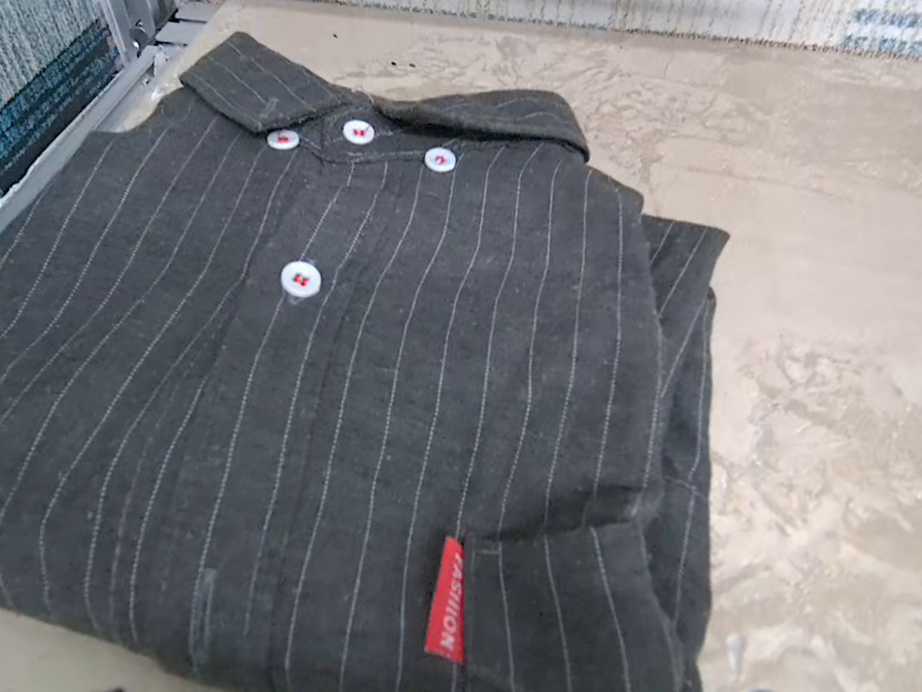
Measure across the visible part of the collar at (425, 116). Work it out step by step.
True size ~ 16.5 cm
Edge pixels: (185, 70), (587, 147)
Size in pixels = sqrt((587 - 185)**2 + (147 - 70)**2) = 409 px
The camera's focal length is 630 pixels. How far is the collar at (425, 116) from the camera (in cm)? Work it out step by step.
Depth = focal length * true size / size in pixels = 630 * 16.5 / 409 = 25.4 cm
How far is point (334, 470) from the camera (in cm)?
15.3
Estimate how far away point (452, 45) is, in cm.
35.7
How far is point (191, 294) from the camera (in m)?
0.185
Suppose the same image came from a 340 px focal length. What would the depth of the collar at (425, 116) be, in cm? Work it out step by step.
Depth = focal length * true size / size in pixels = 340 * 16.5 / 409 = 13.7 cm
